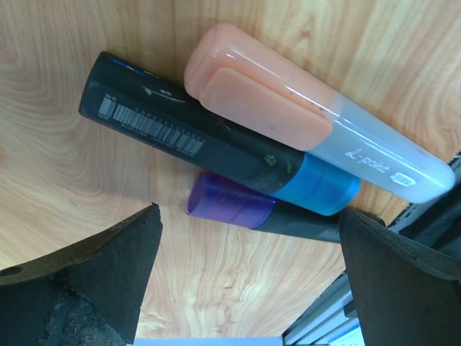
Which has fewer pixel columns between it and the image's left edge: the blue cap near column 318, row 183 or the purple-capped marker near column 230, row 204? The purple-capped marker.
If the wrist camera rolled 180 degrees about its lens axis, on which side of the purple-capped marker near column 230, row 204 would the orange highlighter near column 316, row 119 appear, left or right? Left.
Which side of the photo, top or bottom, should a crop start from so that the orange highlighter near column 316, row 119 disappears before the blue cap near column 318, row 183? Top.
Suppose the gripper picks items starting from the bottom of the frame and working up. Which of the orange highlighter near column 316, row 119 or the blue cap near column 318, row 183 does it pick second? The orange highlighter.
